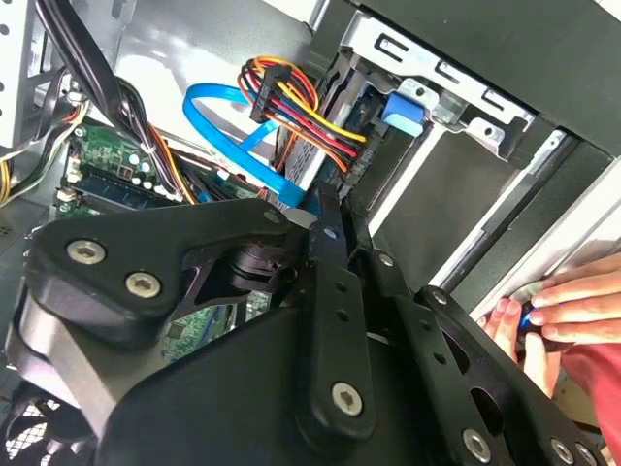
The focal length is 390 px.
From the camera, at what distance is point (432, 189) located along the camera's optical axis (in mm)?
262

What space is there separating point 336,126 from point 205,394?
12.5 centimetres

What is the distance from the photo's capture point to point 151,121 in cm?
30.7

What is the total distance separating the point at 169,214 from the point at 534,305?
0.425 m

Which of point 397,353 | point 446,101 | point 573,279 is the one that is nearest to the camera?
point 397,353

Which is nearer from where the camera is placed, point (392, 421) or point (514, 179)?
point (392, 421)

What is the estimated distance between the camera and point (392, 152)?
17.0 centimetres

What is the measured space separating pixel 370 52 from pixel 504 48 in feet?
0.151

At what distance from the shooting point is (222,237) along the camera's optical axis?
92 mm

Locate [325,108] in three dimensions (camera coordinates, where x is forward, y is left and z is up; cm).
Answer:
(20.7, -0.9, 6.6)

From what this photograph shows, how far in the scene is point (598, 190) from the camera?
369 millimetres

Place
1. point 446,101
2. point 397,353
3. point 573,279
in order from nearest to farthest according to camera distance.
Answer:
point 397,353, point 446,101, point 573,279

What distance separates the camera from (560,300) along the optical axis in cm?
38.6

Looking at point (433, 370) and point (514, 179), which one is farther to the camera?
point (514, 179)

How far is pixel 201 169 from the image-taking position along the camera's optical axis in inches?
10.81

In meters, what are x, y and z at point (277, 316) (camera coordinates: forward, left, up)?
(0.082, 0.007, -0.018)

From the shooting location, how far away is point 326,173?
0.181m

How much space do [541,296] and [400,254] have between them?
0.735 feet

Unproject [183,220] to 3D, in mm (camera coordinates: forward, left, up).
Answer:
(90, 29, 2)

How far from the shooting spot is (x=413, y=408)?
7.5 centimetres

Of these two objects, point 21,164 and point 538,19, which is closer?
point 538,19

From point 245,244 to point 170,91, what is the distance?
24.4 cm

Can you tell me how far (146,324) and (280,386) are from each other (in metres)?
0.026
